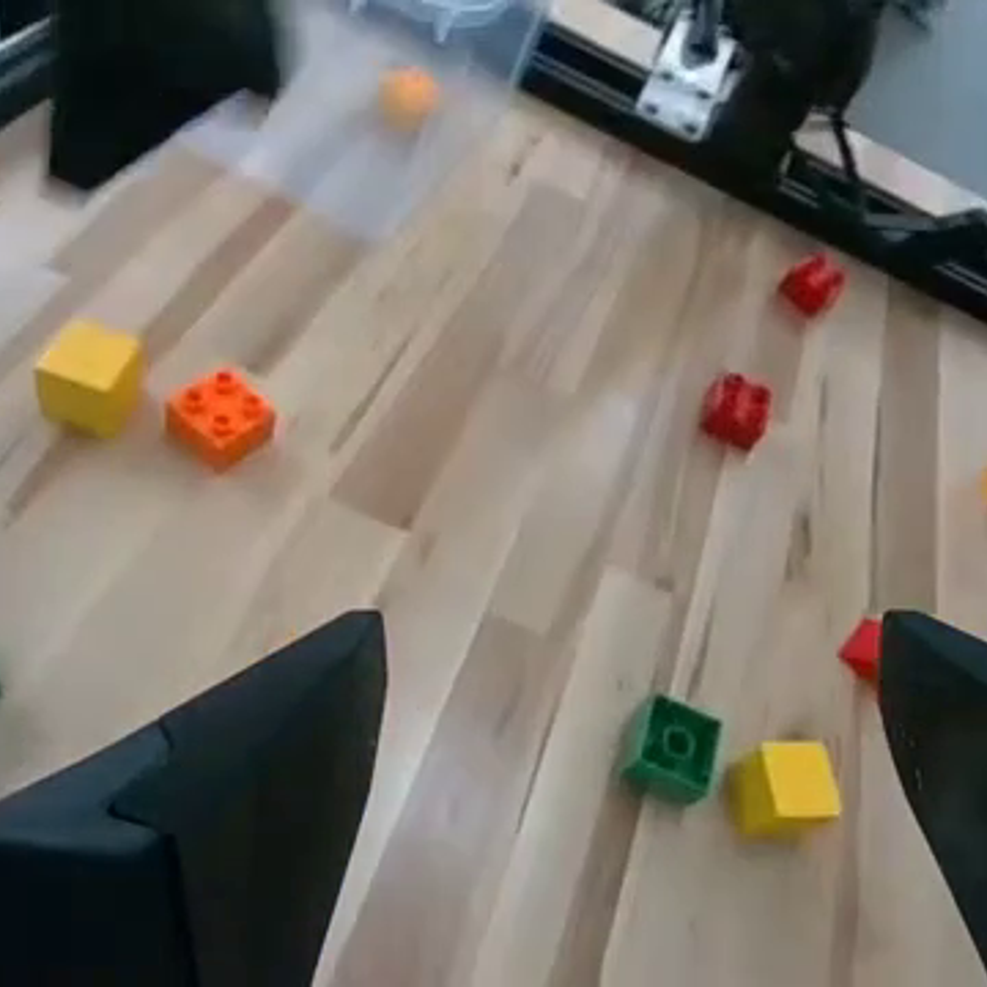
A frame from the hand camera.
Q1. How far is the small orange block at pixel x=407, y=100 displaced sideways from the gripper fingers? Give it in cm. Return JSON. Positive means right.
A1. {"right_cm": -8.2}

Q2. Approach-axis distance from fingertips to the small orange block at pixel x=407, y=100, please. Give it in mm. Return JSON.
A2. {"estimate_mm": 354}

